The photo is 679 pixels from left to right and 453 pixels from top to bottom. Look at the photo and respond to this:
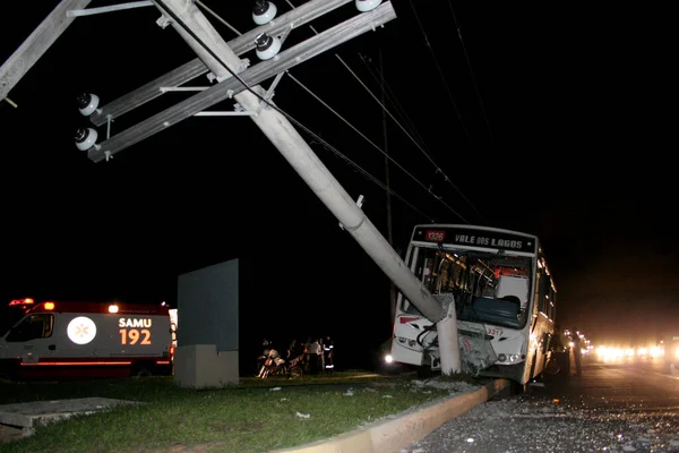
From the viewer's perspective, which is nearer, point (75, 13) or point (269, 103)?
point (75, 13)

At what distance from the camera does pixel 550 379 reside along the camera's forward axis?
20344 millimetres

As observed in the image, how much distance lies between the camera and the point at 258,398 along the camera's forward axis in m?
8.60

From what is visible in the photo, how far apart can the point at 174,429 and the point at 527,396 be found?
31.1 feet

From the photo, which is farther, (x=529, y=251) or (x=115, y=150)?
(x=529, y=251)

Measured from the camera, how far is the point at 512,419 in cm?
889

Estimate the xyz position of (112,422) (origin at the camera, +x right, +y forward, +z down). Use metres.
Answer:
(-2.34, 6.40, 2.02)

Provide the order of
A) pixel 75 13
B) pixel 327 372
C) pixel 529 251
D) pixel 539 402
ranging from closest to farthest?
pixel 75 13 → pixel 539 402 → pixel 529 251 → pixel 327 372

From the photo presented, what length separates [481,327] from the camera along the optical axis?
1365cm

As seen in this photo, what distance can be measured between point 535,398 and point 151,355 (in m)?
12.2

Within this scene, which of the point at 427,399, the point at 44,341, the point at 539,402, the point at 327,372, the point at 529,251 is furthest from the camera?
the point at 327,372

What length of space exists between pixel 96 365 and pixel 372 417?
45.0 ft

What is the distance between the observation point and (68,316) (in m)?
18.2

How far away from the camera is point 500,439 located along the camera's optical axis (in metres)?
7.24

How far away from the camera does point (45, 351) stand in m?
17.6

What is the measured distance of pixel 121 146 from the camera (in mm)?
8117

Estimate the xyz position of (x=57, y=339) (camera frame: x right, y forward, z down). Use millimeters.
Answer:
(-8110, 17844, 3234)

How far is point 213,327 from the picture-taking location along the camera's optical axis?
12.3 m

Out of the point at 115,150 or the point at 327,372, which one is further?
the point at 327,372

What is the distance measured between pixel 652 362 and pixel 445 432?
98.1 ft

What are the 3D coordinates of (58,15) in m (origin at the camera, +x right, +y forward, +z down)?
(-2.75, 6.07, -2.06)

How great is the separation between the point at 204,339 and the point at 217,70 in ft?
22.4

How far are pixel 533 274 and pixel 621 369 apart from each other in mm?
14015
